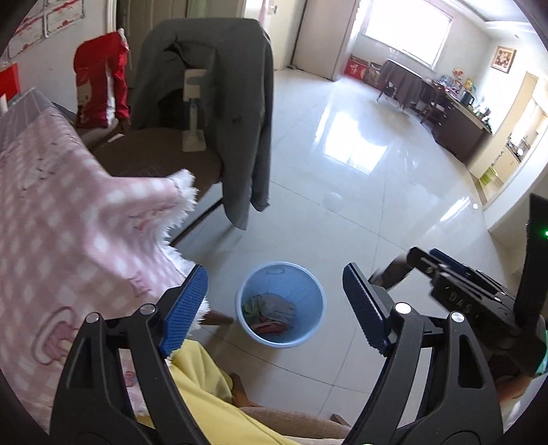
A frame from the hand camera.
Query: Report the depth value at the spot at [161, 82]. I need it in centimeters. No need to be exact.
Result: 52 centimeters
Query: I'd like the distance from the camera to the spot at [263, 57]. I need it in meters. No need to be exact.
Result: 0.35 meters
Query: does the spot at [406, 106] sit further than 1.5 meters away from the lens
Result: yes
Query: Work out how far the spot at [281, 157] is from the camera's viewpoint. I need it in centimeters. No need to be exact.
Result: 129 centimeters
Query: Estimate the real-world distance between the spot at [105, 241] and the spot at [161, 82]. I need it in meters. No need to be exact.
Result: 0.66 meters
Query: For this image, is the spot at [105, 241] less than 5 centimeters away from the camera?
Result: no
